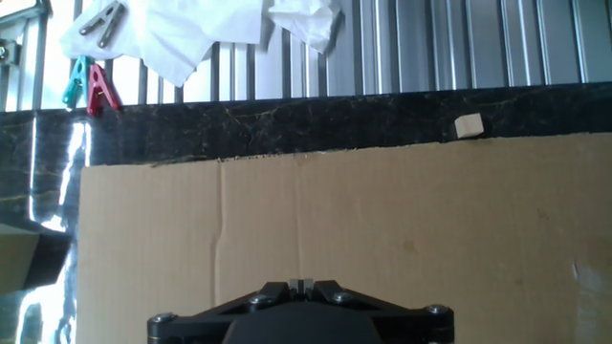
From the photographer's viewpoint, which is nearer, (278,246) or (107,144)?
(278,246)

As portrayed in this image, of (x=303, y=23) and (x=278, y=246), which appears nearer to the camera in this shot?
(x=278, y=246)

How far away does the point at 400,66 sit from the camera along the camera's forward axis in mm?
476

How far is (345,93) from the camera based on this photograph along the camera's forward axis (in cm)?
47.3

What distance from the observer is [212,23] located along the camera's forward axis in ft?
1.59

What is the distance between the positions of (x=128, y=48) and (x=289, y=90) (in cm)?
18.6

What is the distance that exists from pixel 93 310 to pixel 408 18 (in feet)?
1.49

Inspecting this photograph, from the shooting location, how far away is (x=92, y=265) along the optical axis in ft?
1.46

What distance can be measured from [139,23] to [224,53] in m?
0.10

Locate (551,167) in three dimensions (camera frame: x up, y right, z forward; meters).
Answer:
(0.000, 0.250, 0.447)

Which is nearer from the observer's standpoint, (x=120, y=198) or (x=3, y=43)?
(x=120, y=198)

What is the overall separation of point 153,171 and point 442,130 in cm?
31.0

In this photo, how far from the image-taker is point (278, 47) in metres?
0.48

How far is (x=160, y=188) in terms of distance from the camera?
1.494 feet

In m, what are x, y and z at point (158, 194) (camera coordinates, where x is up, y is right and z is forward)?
(-0.028, -0.158, 0.454)

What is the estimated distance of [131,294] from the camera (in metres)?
0.44

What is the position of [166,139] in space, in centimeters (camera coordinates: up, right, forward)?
(3.1, -15.4, 46.9)

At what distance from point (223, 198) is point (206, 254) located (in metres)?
0.06

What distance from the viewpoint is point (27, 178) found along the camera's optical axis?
46.8 cm

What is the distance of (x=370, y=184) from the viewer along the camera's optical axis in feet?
1.48

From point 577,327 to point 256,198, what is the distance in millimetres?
341
